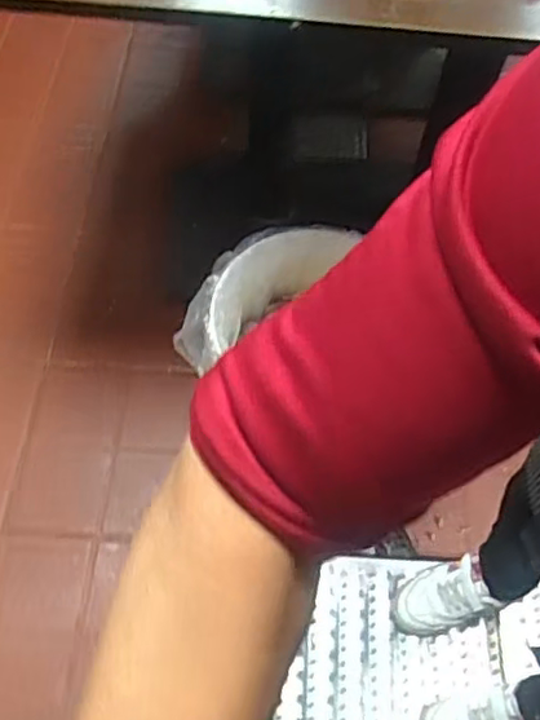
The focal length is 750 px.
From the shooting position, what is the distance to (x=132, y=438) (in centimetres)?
130.3

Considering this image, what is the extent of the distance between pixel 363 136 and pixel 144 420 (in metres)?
0.860

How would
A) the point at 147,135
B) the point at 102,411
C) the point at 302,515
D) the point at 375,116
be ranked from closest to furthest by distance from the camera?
1. the point at 302,515
2. the point at 102,411
3. the point at 147,135
4. the point at 375,116

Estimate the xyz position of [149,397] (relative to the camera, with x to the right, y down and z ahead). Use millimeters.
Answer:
(-210, 61, 1327)

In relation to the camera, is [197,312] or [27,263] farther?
[27,263]

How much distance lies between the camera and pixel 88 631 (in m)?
1.138

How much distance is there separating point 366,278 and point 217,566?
11.5 centimetres

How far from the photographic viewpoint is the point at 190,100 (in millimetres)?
1517

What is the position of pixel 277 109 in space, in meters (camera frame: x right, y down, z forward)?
(0.015, -0.565, 1.623)

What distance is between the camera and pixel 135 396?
1.325 metres

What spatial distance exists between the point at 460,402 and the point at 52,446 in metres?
1.127

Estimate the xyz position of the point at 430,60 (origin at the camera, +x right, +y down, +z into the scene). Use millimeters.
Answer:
(348, -648, 1535)

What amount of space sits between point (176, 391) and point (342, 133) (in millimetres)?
763

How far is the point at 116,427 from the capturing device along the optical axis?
1307 mm

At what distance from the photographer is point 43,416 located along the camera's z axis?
128.7cm

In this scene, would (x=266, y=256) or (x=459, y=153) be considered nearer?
(x=459, y=153)

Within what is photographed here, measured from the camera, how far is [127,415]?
1.314m

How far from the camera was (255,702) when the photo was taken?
27.8 cm

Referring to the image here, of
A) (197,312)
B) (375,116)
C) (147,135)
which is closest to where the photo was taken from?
(197,312)

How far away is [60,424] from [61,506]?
139 mm

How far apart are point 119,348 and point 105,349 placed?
2.5cm

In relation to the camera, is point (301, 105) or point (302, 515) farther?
point (301, 105)

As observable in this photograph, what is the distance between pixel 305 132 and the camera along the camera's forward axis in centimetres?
168.1
